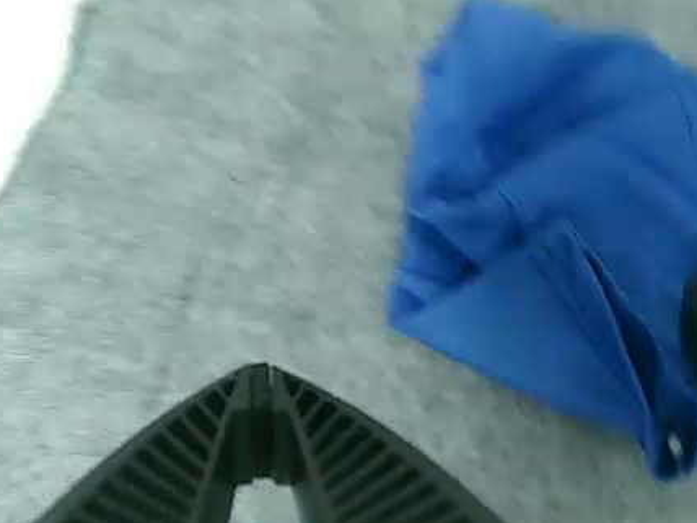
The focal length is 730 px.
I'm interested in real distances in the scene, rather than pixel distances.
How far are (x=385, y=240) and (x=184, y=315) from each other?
3.26 inches

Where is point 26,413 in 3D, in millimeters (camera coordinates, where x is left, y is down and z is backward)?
(121, 57, -272)

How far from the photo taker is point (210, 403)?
121mm

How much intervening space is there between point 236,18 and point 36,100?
3.25 inches

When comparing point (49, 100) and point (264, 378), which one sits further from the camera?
point (49, 100)

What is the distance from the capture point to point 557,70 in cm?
27.2

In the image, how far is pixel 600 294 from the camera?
10.52 inches

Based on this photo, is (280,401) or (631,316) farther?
(631,316)

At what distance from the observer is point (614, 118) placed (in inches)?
10.90

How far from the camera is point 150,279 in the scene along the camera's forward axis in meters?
0.278

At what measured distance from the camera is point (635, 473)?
294mm

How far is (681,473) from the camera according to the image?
28.6 cm

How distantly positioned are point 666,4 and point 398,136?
0.399ft

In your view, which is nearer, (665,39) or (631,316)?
(631,316)

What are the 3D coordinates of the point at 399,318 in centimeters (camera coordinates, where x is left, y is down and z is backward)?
(-1.9, 2.2, -28.0)

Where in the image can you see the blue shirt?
(577,243)

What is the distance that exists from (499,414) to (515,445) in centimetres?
1.3

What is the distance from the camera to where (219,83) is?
0.284 metres
